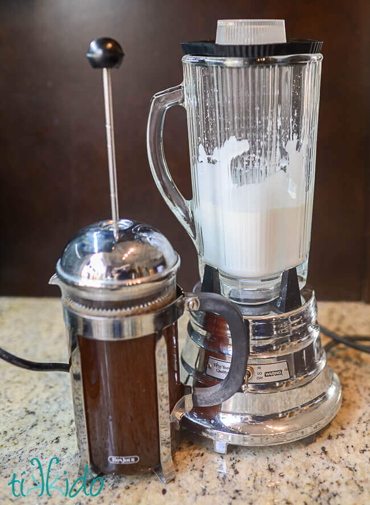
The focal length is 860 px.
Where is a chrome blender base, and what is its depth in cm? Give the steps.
Position in the image: (272, 377)
Edges: (184, 385), (329, 367)
Apparent size = sqrt((329 - 184)**2 + (385 - 367)**2) = 146 px
Actual size ~ 13.2 cm
Depth = focal length * actual size / apparent size = 860 * 13.2 / 146 = 77.8 cm
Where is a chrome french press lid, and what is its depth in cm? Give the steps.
Position in the image: (114, 239)
Edges: (105, 37), (123, 305)
Apparent size = sqrt((123 - 105)**2 + (305 - 37)**2) = 269 px
Actual size ~ 21.7 cm
Depth = focal length * actual size / apparent size = 860 * 21.7 / 269 = 69.4 cm
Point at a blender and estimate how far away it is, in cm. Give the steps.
Position in the image: (253, 224)
Edges: (239, 20), (266, 443)
Apparent size = sqrt((266 - 239)**2 + (443 - 20)**2) = 424 px
Actual size ~ 38.0 cm
Depth = focal length * actual size / apparent size = 860 * 38.0 / 424 = 77.1 cm
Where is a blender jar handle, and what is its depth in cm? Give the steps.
Position in the image: (160, 158)
Edges: (157, 92), (193, 239)
Apparent size = sqrt((193 - 157)**2 + (239 - 92)**2) = 151 px
Actual size ~ 14.0 cm
Depth = focal length * actual size / apparent size = 860 * 14.0 / 151 = 79.7 cm
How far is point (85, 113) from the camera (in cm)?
99.6
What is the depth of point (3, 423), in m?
0.834
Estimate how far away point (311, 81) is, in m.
0.754
